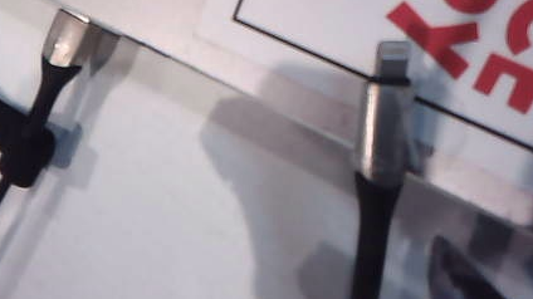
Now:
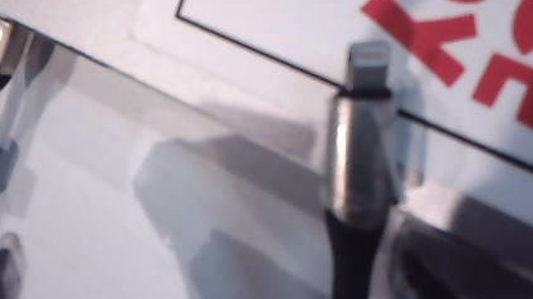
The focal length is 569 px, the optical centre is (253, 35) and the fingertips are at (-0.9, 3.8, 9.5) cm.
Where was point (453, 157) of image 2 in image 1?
[457, 134]
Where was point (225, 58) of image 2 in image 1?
[274, 53]
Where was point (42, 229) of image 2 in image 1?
[102, 198]
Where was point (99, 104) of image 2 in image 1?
[156, 93]
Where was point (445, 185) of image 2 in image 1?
[450, 155]
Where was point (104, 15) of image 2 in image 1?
[171, 16]
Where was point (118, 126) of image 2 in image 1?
[174, 111]
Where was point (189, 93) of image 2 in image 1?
[242, 81]
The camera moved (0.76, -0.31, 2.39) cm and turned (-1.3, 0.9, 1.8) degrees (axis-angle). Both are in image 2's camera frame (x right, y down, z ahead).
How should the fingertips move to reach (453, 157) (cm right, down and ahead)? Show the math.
In image 1: (457, 134)
Lens distortion: small
With the camera's turn undone = (457, 134) rotated by (1.3, -0.9, -1.8) degrees = (449, 114)
Shift in y = 114 - 157 = -43 px
Pixels from centre = 114 - 35 = 79 px
Depth = (focal length · move down - pixels from centre · move ahead) / shift = (569 · (-0.31) - 79 · 2.39) / (-43) = (-176.39 - 188.81) / (-43) = -365.2 / (-43) = 8.5 cm
Right of the camera = (x - centre x) · depth / focal length = (453 - 253) · 8.5 / 569 = 3.0 cm
Down from the camera = (y - centre y) · depth / focal length = (157 - 35) · 8.5 / 569 = 1.8 cm
Offset = (right, down, depth) - fingertips = (3.0, 1.8, 8.5) - (-0.9, 3.8, 9.5) = (3.9, -2.0, -1.0) cm
Between the fingers? no
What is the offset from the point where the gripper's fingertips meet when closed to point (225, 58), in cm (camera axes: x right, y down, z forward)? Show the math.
In image 1: (274, 53)
Lens distortion: small
With the camera's turn undone = (274, 53) rotated by (1.3, -0.9, -1.8) degrees = (265, 40)
Shift in x = 265 - 225 = 40 px
Pixels from centre = 265 - 253 = 12 px
Depth = (focal length · move right - pixels from centre · move ahead) / shift = (569 · 0.76 - 12 · 2.39) / 40 = (432.44 - 28.68) / 40 = 403.76 / 40 = 10.1 cm
Right of the camera = (x - centre x) · depth / focal length = (225 - 253) · 10.1 / 569 = -0.5 cm
Down from the camera = (y - centre y) · depth / focal length = (58 - 35) · 10.1 / 569 = 0.4 cm
Offset = (right, down, depth) - fingertips = (-0.5, 0.4, 10.1) - (-0.9, 3.8, 9.5) = (0.4, -3.4, 0.6) cm
Between the fingers? no
